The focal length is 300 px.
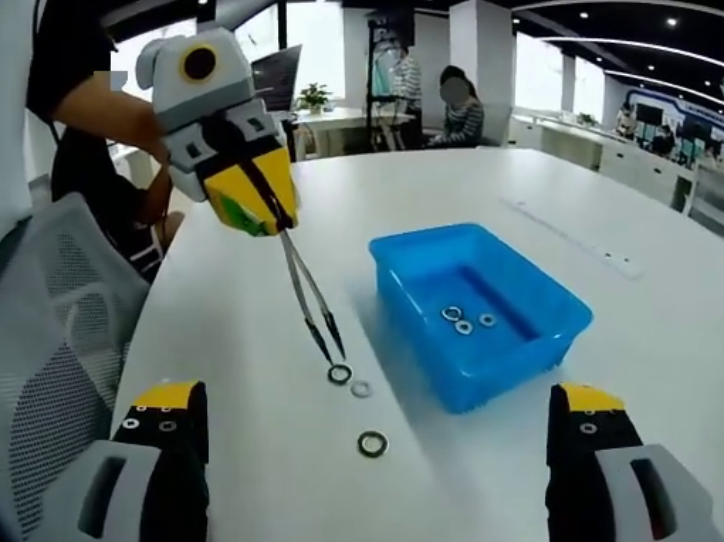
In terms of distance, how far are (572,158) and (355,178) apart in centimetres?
309.7

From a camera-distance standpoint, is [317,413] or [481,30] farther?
[481,30]

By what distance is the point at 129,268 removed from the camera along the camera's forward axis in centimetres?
29.2

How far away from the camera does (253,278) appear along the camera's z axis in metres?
0.322

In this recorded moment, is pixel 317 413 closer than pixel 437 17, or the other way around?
pixel 317 413

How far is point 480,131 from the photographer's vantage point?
1972 millimetres

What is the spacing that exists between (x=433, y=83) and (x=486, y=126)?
8.322ft

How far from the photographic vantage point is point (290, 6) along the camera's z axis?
2.878m

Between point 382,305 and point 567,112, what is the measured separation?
19.611ft

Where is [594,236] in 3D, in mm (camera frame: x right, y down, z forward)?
(371, -51, 374)

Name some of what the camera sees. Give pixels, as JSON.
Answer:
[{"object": "tweezers", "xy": [313, 321]}]

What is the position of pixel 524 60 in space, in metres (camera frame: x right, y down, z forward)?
(2.727, -3.572, 3.601)

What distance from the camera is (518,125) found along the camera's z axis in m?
2.727

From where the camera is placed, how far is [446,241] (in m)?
0.295

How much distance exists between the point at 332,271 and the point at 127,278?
25.9cm

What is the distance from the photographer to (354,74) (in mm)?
3693

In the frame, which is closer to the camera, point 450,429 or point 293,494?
point 293,494

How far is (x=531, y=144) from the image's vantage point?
2.599m
